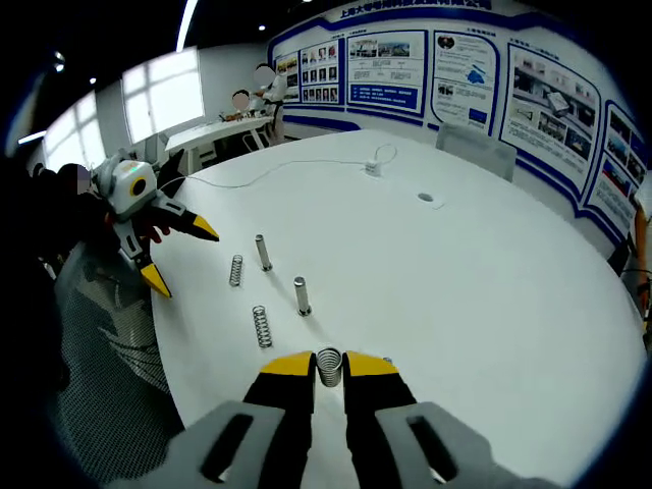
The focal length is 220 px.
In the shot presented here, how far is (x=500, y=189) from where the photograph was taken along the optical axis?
0.579 metres

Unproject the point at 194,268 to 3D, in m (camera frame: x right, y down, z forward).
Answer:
(-0.229, 0.028, 0.310)

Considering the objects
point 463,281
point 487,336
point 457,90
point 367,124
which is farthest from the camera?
point 367,124

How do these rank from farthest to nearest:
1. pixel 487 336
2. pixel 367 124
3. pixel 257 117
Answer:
1. pixel 367 124
2. pixel 257 117
3. pixel 487 336

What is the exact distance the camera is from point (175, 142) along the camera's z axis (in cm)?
172.7

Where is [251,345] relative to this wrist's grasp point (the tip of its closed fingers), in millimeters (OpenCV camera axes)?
(-96, 47, 95)

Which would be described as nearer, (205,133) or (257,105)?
(205,133)

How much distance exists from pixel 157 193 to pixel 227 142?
251.9 cm

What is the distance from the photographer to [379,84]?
193.8 centimetres

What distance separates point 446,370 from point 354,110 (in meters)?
3.097

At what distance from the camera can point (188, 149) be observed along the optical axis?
156.5 cm

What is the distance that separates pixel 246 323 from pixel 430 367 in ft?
0.738

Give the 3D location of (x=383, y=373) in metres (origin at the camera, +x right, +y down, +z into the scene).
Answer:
(0.023, 0.052, 0.080)

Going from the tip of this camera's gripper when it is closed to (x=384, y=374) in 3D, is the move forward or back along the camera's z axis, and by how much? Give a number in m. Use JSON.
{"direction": "back", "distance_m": 0.046}

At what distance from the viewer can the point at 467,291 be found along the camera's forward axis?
27.1 centimetres

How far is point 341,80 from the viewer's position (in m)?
2.303

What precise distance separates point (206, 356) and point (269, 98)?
2.554 m

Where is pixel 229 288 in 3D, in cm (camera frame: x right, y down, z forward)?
(-14.4, 5.3, 28.2)

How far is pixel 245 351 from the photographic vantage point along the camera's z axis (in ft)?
0.703

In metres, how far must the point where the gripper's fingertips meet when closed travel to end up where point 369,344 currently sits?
0.114

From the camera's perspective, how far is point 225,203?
0.468 m

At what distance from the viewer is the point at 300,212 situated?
42.5cm

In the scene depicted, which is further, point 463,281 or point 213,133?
point 213,133

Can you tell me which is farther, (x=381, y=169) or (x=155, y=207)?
(x=381, y=169)

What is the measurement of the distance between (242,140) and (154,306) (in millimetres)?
2467

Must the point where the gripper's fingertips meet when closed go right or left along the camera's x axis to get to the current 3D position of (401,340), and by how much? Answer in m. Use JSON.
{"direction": "right", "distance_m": 0.079}

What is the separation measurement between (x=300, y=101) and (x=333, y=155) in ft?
11.353
